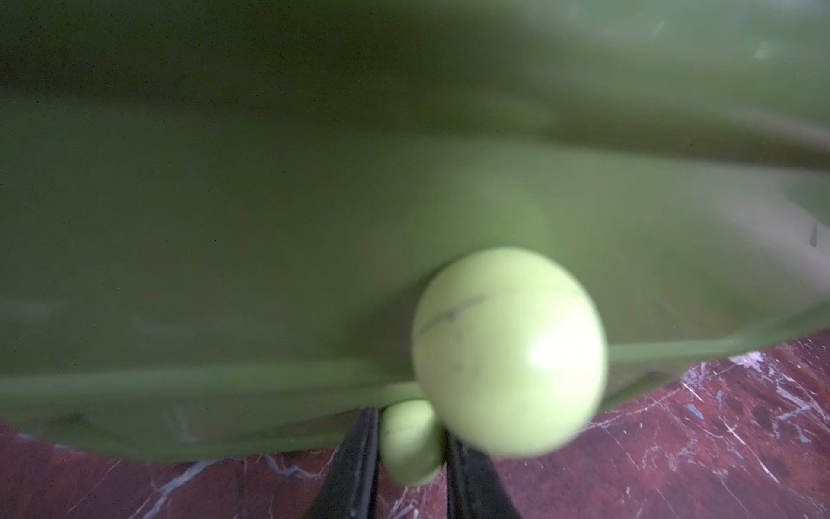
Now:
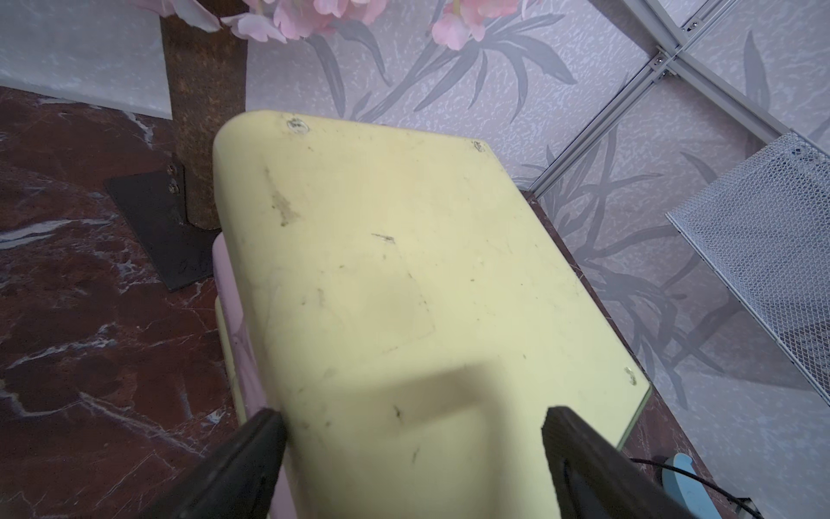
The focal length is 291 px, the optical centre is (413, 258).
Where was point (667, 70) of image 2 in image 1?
out of view
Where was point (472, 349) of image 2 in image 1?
moved
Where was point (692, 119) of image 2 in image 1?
out of view
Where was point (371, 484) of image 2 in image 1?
moved
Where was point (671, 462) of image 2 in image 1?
out of view
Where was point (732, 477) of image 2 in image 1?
out of view
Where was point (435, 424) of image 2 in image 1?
moved
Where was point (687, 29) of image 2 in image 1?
out of view
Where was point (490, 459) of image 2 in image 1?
moved
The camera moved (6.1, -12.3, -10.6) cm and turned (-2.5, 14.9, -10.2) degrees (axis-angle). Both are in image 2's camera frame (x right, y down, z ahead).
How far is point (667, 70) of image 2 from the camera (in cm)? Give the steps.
Match in image 1: out of view, so can't triangulate
Depth ≈ 60.9 cm
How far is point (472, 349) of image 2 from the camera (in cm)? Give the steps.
Match in image 1: it moved, so can't triangulate
Depth ≈ 11.7 cm
